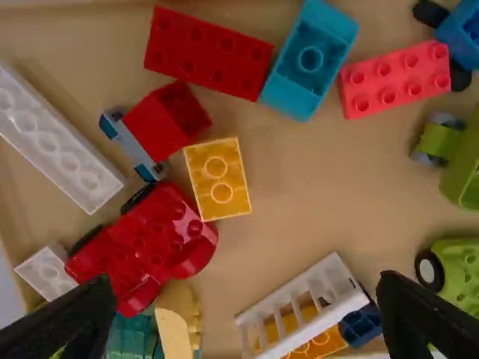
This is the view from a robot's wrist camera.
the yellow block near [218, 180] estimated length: 0.049 m
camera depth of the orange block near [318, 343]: 0.217 m
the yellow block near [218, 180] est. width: 0.033 m
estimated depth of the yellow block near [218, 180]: 0.179 m
